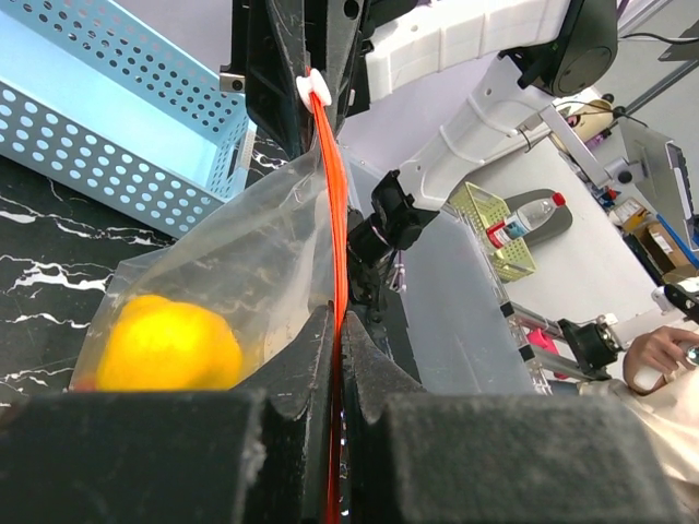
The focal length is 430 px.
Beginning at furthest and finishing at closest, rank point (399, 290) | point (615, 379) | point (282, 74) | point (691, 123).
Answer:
point (691, 123) > point (615, 379) > point (399, 290) > point (282, 74)

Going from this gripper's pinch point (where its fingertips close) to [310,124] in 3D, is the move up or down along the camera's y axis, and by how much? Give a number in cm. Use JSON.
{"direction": "up", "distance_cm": 8.2}

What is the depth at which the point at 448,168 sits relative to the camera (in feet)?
1.705

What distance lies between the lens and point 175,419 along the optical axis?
1.26 inches

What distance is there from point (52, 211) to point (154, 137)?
0.172m

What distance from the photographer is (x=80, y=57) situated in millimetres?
485

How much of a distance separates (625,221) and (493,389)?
2110 millimetres

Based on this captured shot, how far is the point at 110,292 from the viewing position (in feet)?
1.164

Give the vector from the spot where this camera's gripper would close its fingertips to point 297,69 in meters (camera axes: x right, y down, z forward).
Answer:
(-0.018, -0.107, 0.043)

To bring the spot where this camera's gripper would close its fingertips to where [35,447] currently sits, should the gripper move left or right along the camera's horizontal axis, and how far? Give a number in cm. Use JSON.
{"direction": "left", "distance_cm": 2.0}

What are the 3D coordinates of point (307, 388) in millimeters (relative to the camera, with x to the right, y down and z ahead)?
(-6, 23, 79)

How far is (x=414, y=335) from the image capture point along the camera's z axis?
0.652 meters

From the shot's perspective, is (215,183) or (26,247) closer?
(26,247)

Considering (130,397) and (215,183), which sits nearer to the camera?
(130,397)

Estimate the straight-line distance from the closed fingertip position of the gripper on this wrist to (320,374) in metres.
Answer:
0.061

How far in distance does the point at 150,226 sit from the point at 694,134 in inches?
102.62

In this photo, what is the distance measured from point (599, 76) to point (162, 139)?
0.478 meters

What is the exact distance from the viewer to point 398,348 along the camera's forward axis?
1.970 ft

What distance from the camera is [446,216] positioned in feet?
3.451

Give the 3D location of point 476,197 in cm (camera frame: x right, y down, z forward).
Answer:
(41.6, -20.9, 131.7)

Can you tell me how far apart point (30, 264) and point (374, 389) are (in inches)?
14.02

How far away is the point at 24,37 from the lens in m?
0.450

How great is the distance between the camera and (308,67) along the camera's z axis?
195 millimetres

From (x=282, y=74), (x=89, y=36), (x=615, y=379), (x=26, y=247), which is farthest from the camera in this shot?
(x=615, y=379)

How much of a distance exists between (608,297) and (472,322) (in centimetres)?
166.5

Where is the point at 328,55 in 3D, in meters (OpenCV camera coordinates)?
(-0.006, -0.098, 0.198)
